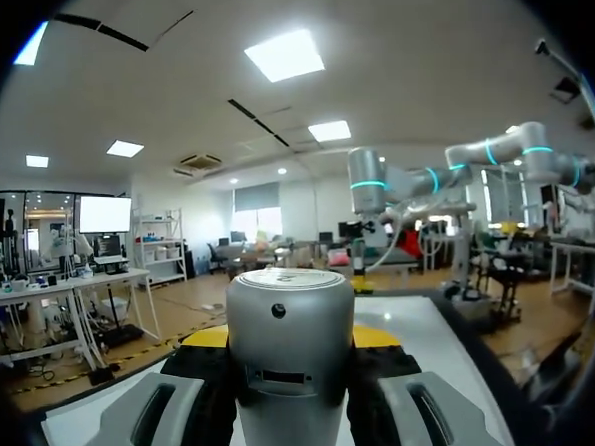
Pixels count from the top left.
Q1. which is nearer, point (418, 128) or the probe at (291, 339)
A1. the probe at (291, 339)

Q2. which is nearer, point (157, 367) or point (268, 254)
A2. point (157, 367)

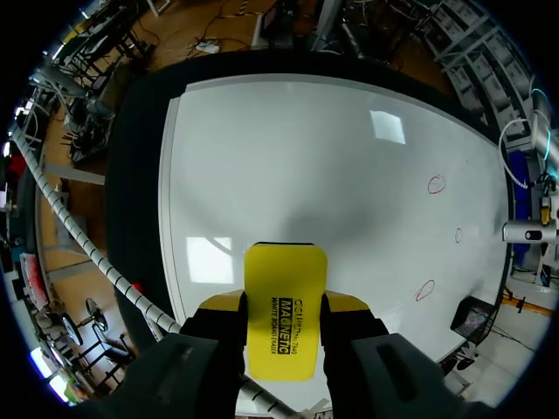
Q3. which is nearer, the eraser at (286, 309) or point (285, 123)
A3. the eraser at (286, 309)

